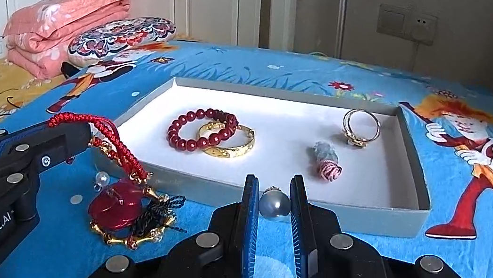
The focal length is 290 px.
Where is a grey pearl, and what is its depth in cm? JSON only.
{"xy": [275, 204], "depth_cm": 11.3}
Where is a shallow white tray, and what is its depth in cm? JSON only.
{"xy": [413, 174], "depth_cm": 23.6}
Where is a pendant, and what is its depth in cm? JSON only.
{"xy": [115, 207], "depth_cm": 18.4}
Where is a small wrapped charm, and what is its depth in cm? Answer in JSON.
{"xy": [326, 163], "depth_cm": 25.0}
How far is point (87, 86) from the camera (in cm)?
42.0
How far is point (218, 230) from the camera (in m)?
0.081
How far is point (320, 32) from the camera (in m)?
0.908
